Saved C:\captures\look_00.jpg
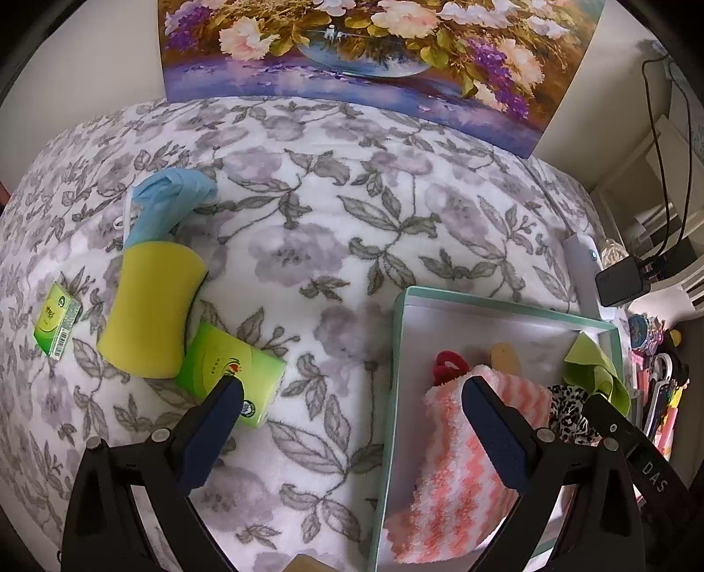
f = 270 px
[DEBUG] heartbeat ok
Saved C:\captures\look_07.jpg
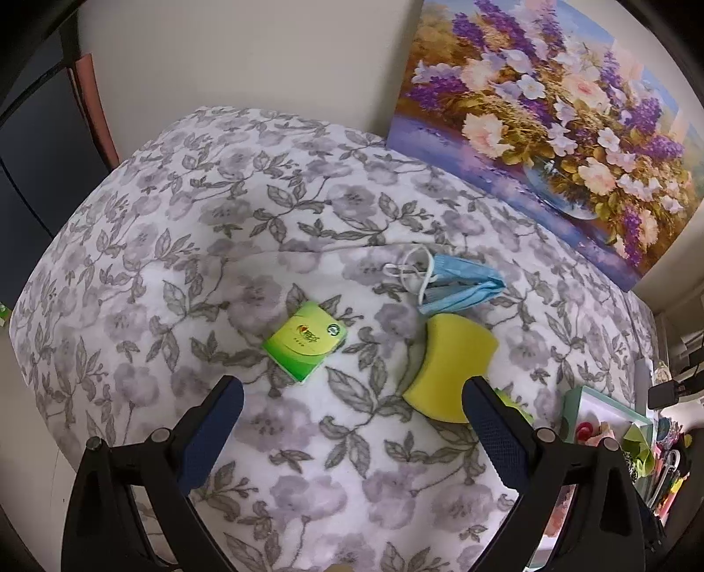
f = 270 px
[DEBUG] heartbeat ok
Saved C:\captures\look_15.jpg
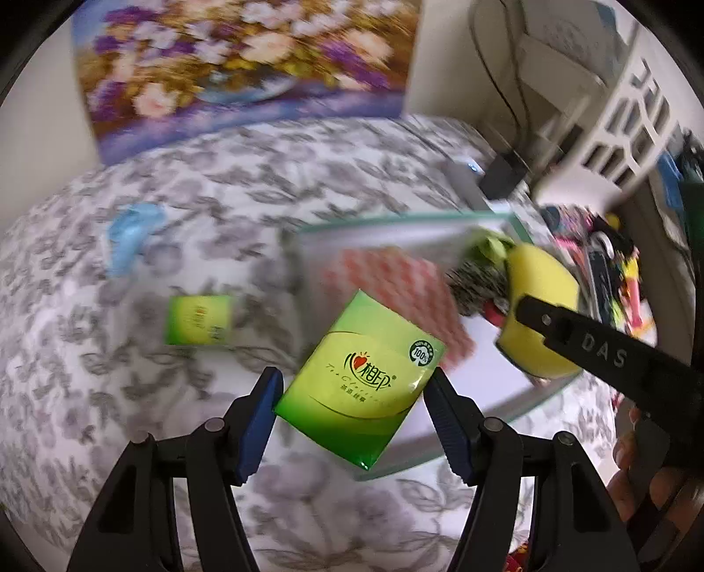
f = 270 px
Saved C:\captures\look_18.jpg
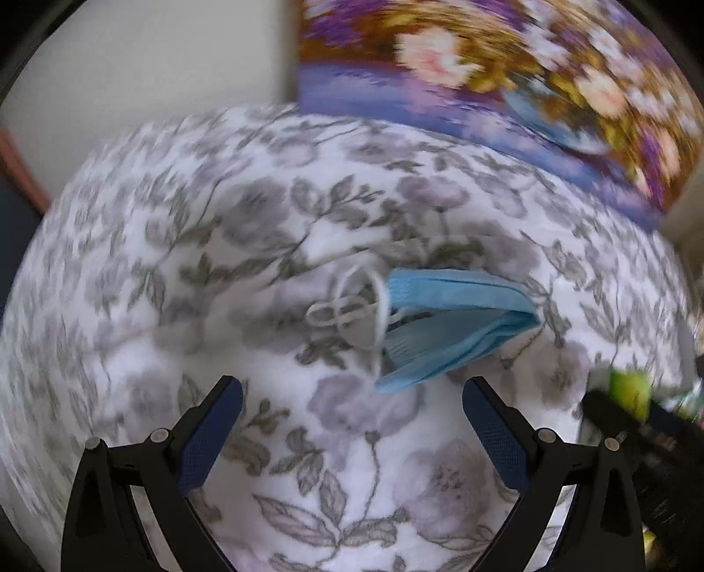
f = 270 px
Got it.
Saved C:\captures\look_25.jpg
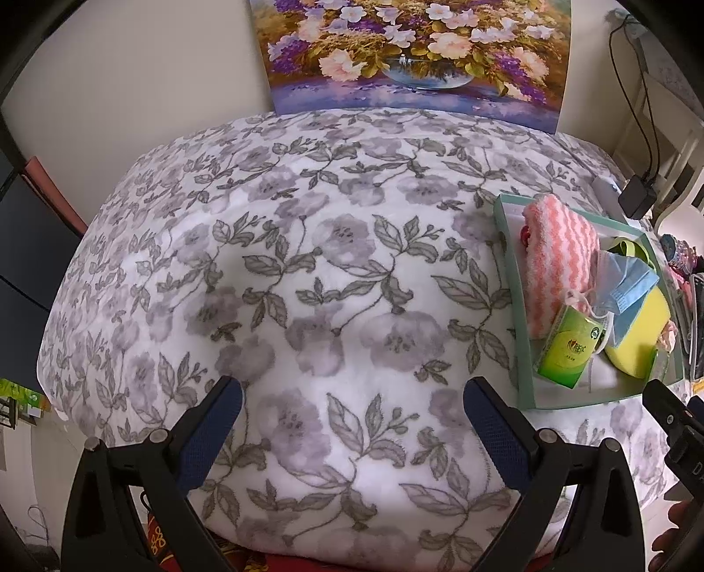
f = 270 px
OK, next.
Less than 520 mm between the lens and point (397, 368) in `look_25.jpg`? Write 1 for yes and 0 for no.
1
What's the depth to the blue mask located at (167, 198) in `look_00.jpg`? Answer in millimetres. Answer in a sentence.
It's about 152 mm away.
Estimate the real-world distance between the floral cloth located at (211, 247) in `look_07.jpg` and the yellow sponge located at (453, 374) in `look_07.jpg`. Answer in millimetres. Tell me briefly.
Around 293 mm.
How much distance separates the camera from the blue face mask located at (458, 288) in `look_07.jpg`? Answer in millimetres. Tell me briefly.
Maybe 249 mm.
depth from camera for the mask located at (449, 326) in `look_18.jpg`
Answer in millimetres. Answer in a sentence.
The camera is 130 mm from the mask located at (449, 326) in `look_18.jpg`.
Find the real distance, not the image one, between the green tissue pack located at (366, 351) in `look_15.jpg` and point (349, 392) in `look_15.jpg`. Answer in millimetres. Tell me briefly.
About 17 mm.
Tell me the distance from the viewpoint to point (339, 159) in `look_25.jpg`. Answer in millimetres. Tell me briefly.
About 350 mm.
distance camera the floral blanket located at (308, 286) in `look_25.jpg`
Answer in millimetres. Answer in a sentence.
I'd estimate 265 mm.
